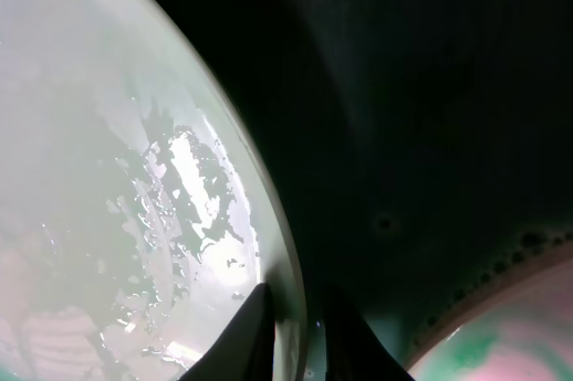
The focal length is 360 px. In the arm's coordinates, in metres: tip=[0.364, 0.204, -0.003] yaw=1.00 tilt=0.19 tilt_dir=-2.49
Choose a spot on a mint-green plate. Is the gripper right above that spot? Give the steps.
Mint-green plate: pixel (108, 182)
Spot straight below the gripper: (292, 312)
Offset right in the image ≈ -0.058 m
Offset up in the image ≈ 0.028 m
Image right, in the arm's axes = (cos(yaw), sin(yaw)) = (cos(1.00), sin(1.00)) = (0.540, 0.841)
Image up, in the arm's axes = (-sin(yaw), cos(yaw)) = (-0.841, 0.540)
Move = offset right × image right + offset up × image up = -0.058 × (0.540, 0.841) + 0.028 × (-0.841, 0.540) = (-0.055, -0.034) m
New position = tip + move = (0.364, 0.204) + (-0.055, -0.034) = (0.309, 0.170) m
Length of the move = √((-0.055)² + (-0.034)²) = 0.065 m
Lined up (within 0.02 m)? 0.065 ≥ 0.02, so no
